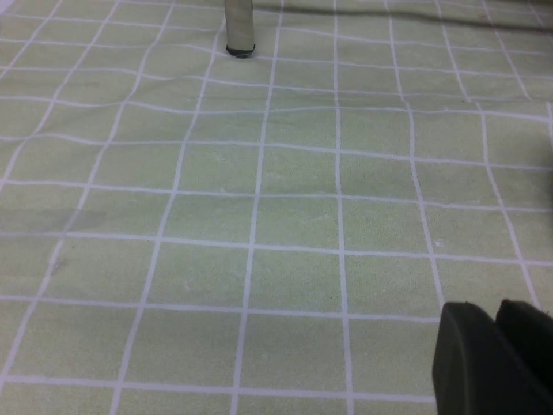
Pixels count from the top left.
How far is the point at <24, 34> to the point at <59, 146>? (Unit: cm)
Looks like 15.4 centimeters.

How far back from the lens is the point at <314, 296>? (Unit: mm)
255 millimeters, roughly.

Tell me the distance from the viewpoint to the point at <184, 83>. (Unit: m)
Maybe 0.380 meters.

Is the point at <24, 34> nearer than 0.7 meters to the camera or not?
Yes.

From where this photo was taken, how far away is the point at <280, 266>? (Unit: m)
Maybe 0.267 meters.

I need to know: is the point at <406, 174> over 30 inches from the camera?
No.

